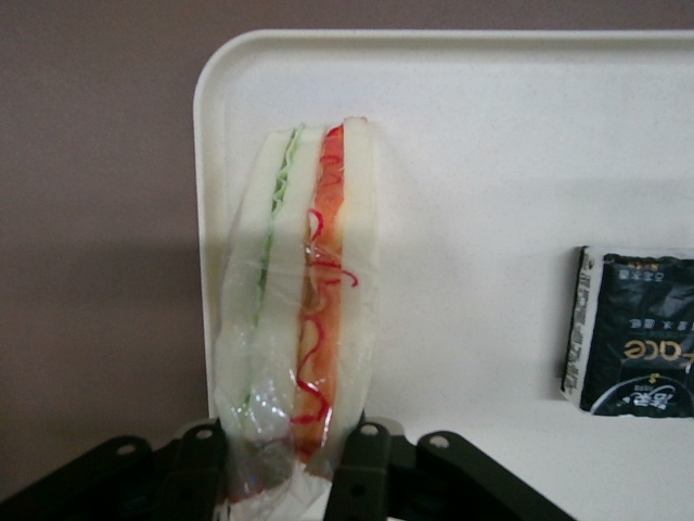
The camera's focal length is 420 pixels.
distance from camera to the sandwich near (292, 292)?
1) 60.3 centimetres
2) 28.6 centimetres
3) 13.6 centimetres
3)
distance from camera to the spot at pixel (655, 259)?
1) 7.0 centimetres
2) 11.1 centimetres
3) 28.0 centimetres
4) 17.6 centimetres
4)
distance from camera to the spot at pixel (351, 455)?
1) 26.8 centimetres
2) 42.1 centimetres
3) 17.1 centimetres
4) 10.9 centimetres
4)
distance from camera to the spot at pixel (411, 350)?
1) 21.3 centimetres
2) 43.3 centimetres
1)
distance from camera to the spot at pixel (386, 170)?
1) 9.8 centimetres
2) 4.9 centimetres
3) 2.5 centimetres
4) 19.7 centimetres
4)
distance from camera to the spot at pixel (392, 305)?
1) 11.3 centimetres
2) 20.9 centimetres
2)
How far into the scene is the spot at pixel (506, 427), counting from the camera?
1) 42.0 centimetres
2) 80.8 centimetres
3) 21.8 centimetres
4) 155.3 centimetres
3)
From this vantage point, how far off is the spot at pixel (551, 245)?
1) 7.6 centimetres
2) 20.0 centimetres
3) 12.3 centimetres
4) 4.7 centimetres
2)
